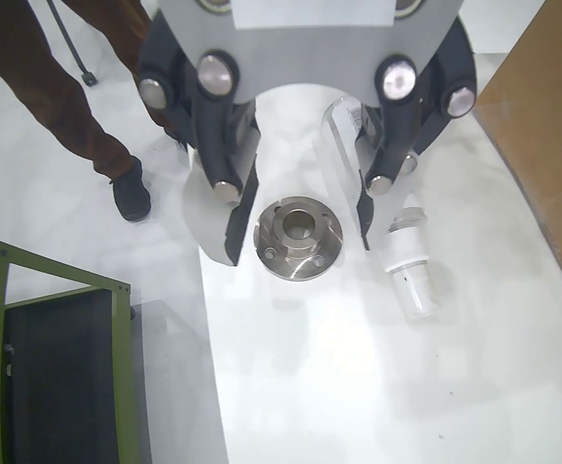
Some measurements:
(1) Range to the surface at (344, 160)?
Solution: 176 mm
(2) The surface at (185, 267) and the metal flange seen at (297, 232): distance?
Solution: 718 mm
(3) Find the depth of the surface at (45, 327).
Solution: 572 mm
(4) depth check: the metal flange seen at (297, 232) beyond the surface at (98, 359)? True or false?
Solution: false
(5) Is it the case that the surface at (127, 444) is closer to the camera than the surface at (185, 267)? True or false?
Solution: true
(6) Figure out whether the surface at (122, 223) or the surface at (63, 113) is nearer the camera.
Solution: the surface at (63, 113)
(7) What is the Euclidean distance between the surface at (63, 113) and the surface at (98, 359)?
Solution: 602 mm
